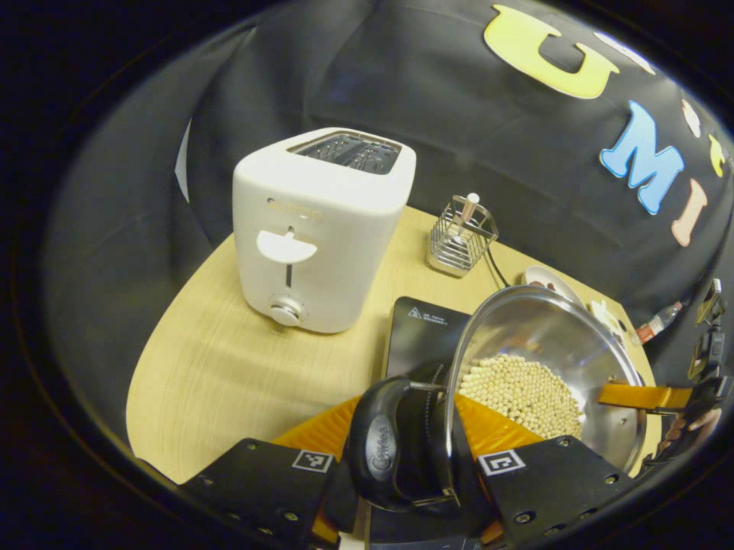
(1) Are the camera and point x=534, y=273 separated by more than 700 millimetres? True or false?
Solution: false
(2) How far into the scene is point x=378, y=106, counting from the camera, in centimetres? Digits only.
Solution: 35.5
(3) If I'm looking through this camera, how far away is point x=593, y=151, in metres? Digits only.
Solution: 0.290
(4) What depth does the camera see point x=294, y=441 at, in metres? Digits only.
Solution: 0.076
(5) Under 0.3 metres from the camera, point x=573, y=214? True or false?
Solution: false
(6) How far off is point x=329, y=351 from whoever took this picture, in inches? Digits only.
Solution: 9.1
